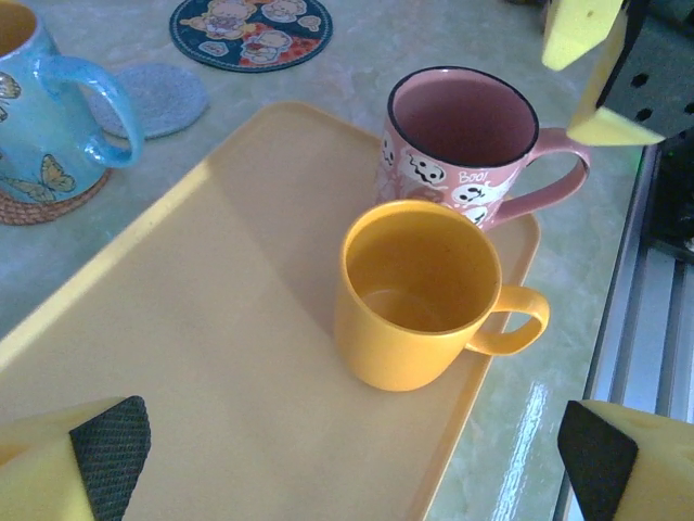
### Is the distance from the camera to pixel (x=392, y=138) smaller than the distance from the camera to pixel (x=246, y=35)?
A) No B) Yes
B) Yes

### Find the distance between pixel (x=346, y=470) and the camera.
A) 21.3 in B) 4.4 in C) 9.7 in D) 2.0 in
C) 9.7 in

### How far does pixel (x=252, y=453) lie from the point of view of this shot?
A) 4.5 in B) 0.9 in C) 2.1 in D) 9.8 in
D) 9.8 in

### Could you estimate how far pixel (x=551, y=485) is from the camera?
A) 9.9 in B) 5.5 in
A) 9.9 in

### How far from the camera would you say pixel (x=600, y=25) is?
A) 4.5 in B) 9.7 in
B) 9.7 in

